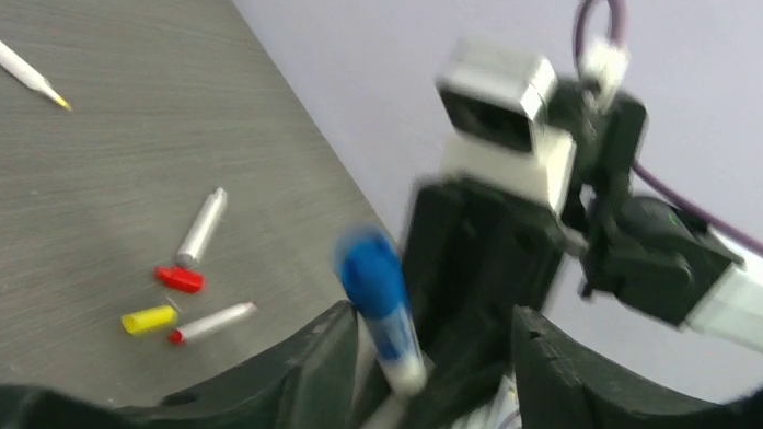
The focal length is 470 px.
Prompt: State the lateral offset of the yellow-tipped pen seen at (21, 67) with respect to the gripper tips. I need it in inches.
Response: The arm's lateral step to align the jaws with the yellow-tipped pen seen at (21, 67) is 11.8 inches to the left.

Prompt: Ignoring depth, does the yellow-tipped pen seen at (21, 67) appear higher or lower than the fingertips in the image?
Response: In the image, the yellow-tipped pen seen at (21, 67) appears higher than the fingertips.

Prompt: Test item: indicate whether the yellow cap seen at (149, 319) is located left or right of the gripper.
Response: Measured against the claw, the yellow cap seen at (149, 319) lies left.

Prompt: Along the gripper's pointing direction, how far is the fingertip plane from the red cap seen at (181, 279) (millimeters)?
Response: Measured along the approach axis, the fingertips are short of the red cap seen at (181, 279) by 132 millimeters.

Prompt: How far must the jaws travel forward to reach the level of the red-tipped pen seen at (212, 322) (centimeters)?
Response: Only counting the approach direction, the red-tipped pen seen at (212, 322) is forward of the fingertip plane by 11.3 centimeters.

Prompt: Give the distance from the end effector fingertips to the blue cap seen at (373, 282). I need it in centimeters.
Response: The gap between the jaw tips and the blue cap seen at (373, 282) is about 2.5 centimeters.

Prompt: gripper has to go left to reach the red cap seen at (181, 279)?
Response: yes

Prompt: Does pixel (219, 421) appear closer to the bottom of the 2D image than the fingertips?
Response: Yes.

